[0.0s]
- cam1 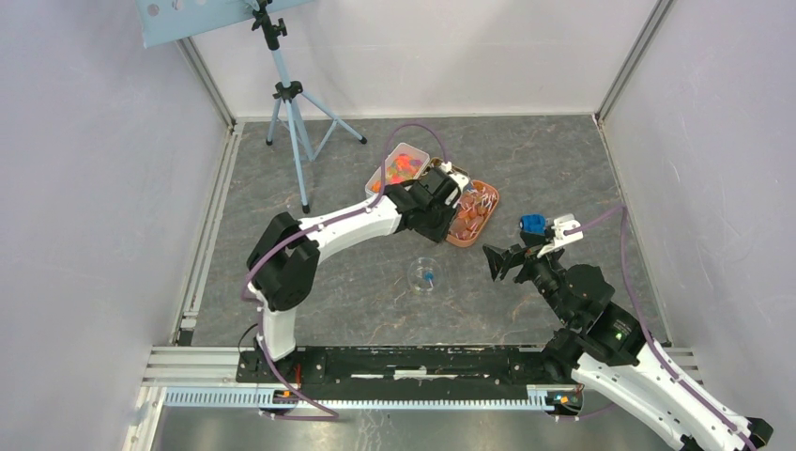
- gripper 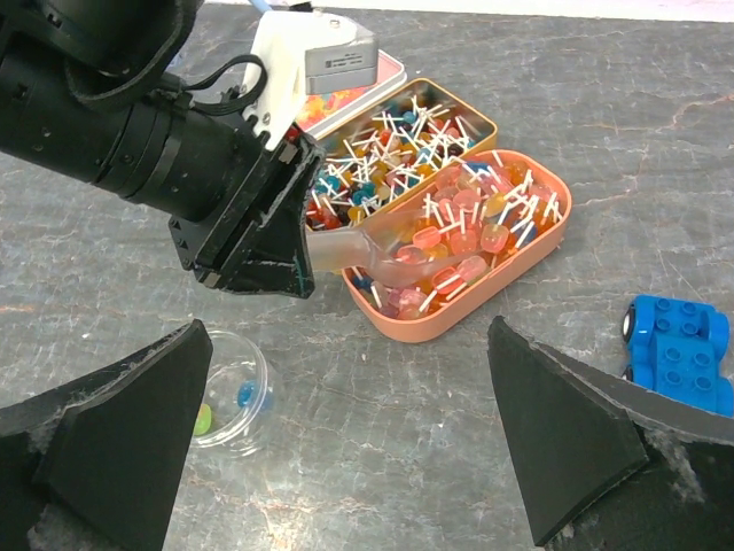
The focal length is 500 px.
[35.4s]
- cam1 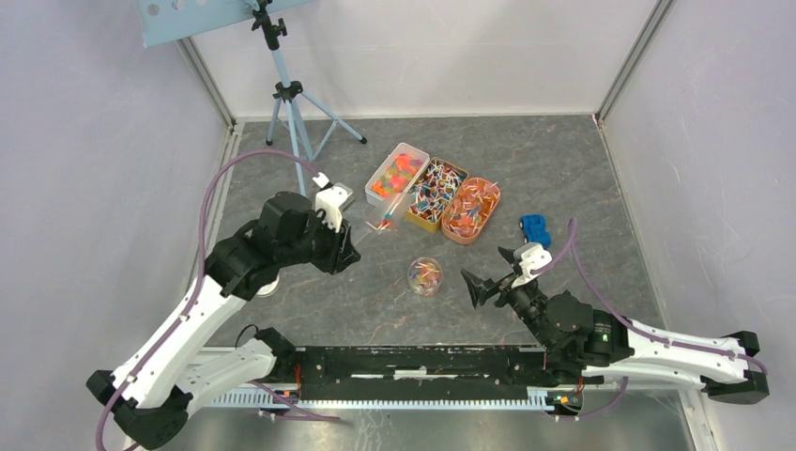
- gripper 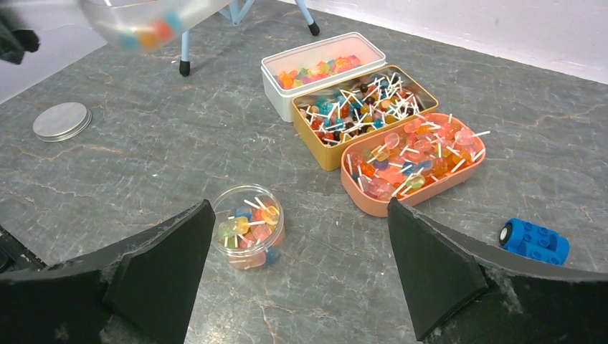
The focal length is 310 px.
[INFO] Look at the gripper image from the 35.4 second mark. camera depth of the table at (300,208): 40cm.
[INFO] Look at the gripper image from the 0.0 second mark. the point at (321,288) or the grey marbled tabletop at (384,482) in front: The grey marbled tabletop at (384,482).
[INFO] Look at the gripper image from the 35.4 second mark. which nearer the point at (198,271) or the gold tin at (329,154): The point at (198,271).
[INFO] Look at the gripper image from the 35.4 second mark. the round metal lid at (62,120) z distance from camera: 51cm.
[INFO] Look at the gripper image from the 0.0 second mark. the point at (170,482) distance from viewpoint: 12cm.
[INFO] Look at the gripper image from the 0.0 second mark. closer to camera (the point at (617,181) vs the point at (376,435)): The point at (376,435).
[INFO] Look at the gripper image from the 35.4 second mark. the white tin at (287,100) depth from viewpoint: 47cm.
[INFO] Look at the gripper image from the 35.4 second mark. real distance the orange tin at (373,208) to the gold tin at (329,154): 9cm.
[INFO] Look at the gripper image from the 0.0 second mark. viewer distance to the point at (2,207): 58cm.
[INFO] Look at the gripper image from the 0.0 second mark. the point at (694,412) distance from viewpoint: 8cm.
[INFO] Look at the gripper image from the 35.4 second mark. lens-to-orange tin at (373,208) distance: 37cm.
